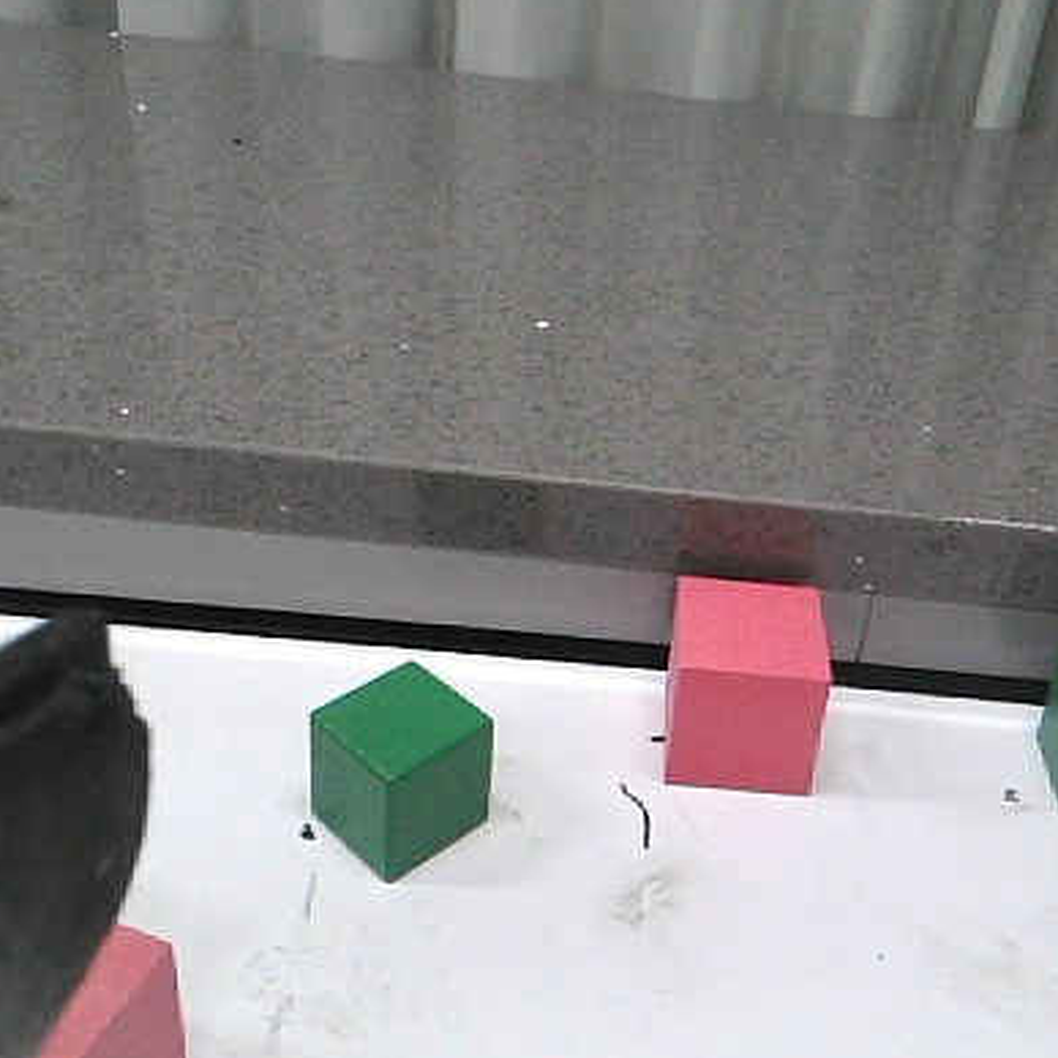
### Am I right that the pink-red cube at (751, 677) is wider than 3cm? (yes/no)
yes

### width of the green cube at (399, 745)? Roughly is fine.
about 7cm

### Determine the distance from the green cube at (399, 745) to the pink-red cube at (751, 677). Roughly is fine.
about 13cm

